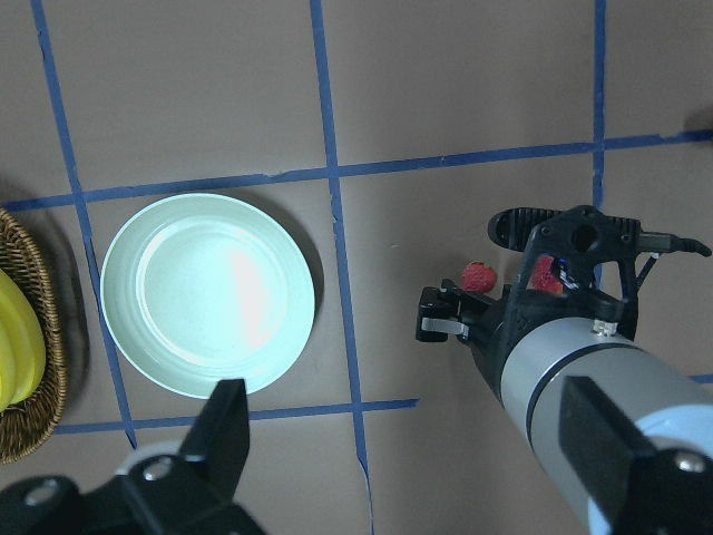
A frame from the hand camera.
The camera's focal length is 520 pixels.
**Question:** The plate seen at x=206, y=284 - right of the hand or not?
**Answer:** No

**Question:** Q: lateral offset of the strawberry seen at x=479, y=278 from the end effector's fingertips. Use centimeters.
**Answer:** 8.5 cm right

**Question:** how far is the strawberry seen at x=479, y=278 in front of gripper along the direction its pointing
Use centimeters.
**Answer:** 31.8 cm

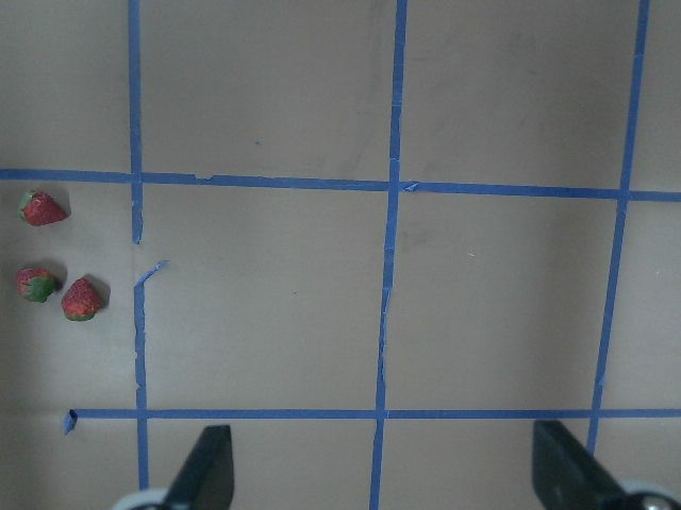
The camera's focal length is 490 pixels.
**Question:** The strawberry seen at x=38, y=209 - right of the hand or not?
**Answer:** No

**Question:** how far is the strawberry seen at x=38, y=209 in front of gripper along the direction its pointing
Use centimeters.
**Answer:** 27.8 cm

